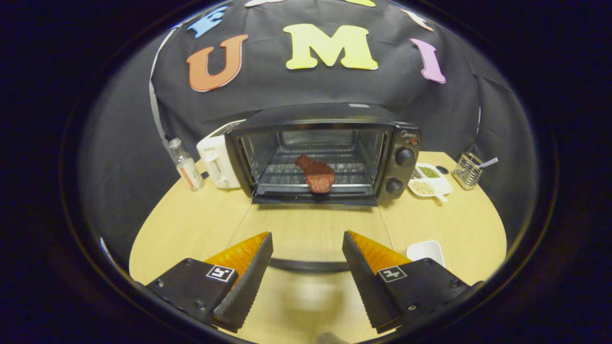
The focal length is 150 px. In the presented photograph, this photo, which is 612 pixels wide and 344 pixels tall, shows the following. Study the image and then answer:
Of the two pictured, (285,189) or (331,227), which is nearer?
(331,227)

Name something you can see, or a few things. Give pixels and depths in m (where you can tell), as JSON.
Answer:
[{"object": "tabletop", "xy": [191, 229], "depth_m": 0.263}, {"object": "white dish", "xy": [425, 249], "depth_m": 0.180}, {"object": "oven", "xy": [325, 153], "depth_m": 0.452}, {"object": "meat", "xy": [316, 174], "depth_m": 0.318}, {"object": "door handle", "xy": [308, 265]}]

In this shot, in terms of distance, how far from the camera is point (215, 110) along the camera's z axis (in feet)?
1.657

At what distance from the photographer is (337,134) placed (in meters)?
0.478

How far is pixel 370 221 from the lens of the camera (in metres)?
0.282

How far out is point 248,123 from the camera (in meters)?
0.262

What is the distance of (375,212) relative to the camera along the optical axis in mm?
302

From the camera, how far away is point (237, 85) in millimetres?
461

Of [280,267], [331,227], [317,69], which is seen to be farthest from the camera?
[317,69]

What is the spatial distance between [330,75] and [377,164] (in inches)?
17.75

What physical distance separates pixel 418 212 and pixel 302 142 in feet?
1.343

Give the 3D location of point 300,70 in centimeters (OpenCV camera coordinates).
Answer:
(-3.9, -44.5, 45.0)

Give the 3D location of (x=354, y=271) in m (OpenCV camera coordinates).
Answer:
(0.036, 0.091, 0.097)

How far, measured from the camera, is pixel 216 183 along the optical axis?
38.5 cm

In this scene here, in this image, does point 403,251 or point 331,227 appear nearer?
point 403,251

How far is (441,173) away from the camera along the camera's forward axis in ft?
1.174

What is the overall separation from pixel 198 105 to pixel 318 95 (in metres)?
0.530

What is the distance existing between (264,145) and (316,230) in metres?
0.257
